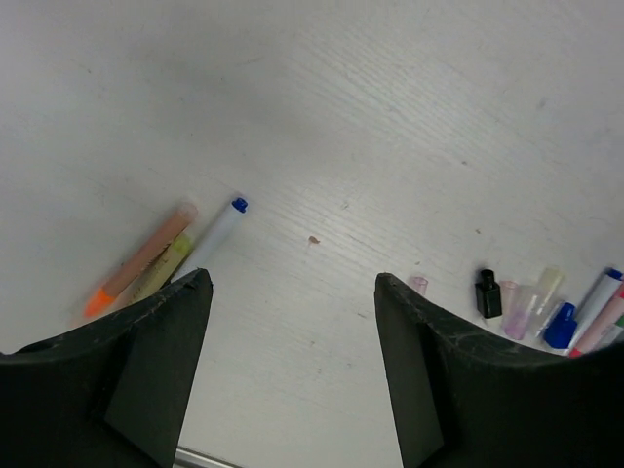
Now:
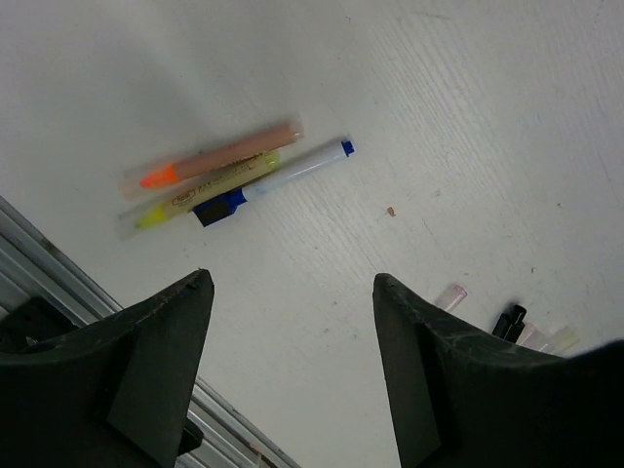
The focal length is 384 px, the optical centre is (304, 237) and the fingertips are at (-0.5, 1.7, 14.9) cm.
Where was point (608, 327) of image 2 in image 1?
[587, 252]
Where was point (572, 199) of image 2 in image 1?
[473, 151]
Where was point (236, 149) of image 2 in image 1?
[147, 249]
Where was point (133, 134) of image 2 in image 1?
[58, 276]
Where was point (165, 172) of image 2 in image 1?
[99, 296]
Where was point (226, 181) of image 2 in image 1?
[153, 281]
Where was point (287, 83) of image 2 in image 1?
[160, 175]
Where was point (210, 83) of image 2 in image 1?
[98, 205]
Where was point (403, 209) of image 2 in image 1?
[323, 232]
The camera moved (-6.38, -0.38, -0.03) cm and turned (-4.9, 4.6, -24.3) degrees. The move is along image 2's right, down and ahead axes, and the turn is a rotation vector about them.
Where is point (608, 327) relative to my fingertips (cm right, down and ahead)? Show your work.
In image 1: (587, 252)
Lens distortion: small
Corrected for the turn = (587, 252) rotated by (4.9, -4.6, 24.3) degrees = (518, 322)
Disparity in x = 518 - 608 = -90 px
Pixels from centre = 518 - 304 = 214 px
Depth = (focal length * move right - pixels from centre * move ahead) / disparity = (384 * (-6.38) - 214 * (-0.03)) / (-90) = (-2449.92 - (-6.42)) / (-90) = -2443.5 / (-90) = 27.1 cm
Right of the camera: about 21.8 cm
Down from the camera: about 6.4 cm
From the fingertips = (right, down, depth) - fingertips = (21.8, 6.4, 27.1) - (-0.5, 1.7, 14.9) = (22.3, 4.7, 12.2) cm
Is that point where the fingertips would close? no
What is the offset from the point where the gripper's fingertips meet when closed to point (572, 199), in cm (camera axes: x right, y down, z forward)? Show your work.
In image 1: (473, 151)
Lens distortion: small
Corrected for the turn = (473, 151) rotated by (4.9, -4.6, 24.3) degrees = (467, 190)
Disparity in x = 467 - 572 = -105 px
Pixels from centre = 467 - 304 = 163 px
Depth = (focal length * move right - pixels from centre * move ahead) / disparity = (384 * (-6.38) - 163 * (-0.03)) / (-105) = (-2449.92 - (-4.89)) / (-105) = -2445.03 / (-105) = 23.3 cm
Right of the camera: about 16.5 cm
Down from the camera: about -2.4 cm
From the fingertips = (right, down, depth) - fingertips = (16.5, -2.4, 23.3) - (-0.5, 1.7, 14.9) = (17.0, -4.1, 8.4) cm
Is that point where the fingertips would close? no
